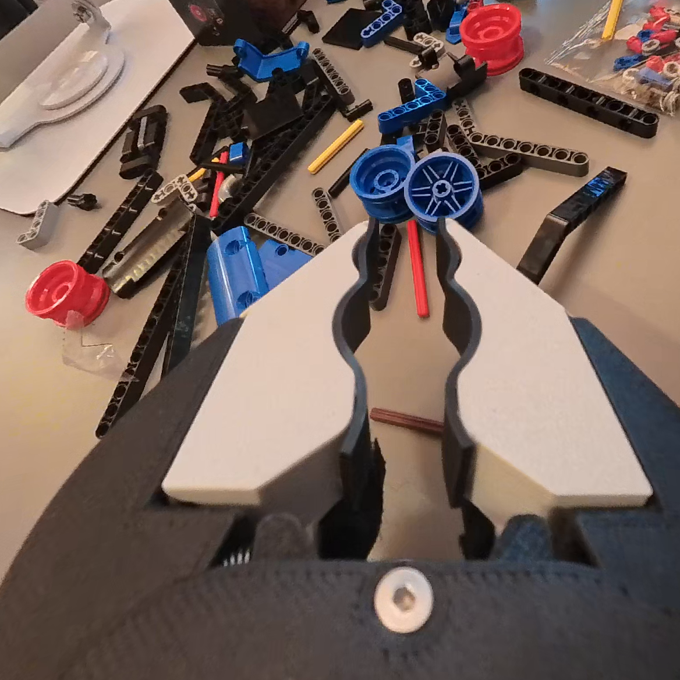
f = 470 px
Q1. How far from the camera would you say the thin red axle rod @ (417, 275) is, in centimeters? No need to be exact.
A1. 19 cm, roughly.

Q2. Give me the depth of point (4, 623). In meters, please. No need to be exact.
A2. It's roughly 0.06 m from the lens.

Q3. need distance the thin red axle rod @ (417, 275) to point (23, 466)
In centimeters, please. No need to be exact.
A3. ~20 cm

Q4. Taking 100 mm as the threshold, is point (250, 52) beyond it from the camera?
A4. yep

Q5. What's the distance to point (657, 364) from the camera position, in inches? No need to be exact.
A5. Its depth is about 6 in.

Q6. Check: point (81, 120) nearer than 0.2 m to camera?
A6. nope

